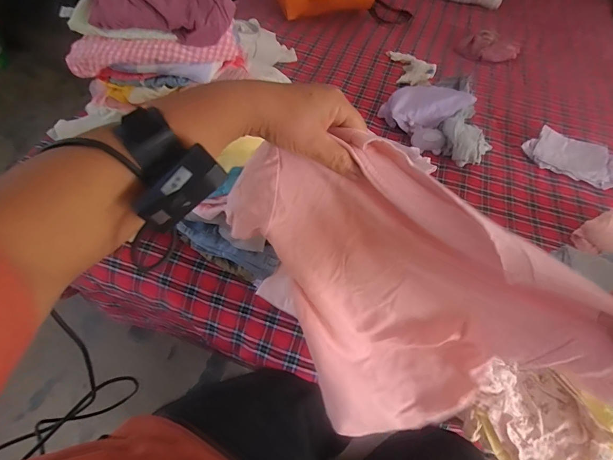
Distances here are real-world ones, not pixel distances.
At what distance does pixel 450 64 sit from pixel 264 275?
1.042 metres

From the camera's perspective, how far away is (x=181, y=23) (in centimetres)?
65.6

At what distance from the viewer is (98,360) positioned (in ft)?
3.331

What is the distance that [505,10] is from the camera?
5.059 feet

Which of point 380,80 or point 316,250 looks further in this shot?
point 380,80

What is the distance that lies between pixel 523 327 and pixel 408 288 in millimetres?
107

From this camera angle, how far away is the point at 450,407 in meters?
0.435

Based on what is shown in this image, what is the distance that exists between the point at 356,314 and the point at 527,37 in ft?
4.869

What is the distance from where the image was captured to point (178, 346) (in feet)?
3.435

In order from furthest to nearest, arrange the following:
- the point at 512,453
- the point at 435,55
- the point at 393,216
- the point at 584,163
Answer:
1. the point at 435,55
2. the point at 584,163
3. the point at 512,453
4. the point at 393,216

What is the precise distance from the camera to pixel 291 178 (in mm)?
360

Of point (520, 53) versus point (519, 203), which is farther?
point (520, 53)

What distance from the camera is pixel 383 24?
136.7cm

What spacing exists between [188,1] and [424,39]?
0.970m

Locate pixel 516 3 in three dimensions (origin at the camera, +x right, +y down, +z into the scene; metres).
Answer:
(0.906, -0.979, 1.589)

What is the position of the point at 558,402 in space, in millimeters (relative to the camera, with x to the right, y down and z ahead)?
(342, 235, 503)

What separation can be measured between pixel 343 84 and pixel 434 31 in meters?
0.565

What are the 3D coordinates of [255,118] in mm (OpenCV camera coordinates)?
(-43, -92, 297)

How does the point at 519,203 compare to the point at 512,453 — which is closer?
the point at 512,453

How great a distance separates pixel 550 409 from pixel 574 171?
2.033ft

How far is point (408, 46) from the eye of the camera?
4.180 ft

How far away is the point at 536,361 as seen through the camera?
0.336 meters

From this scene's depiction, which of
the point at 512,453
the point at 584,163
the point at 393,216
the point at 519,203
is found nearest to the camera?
the point at 393,216
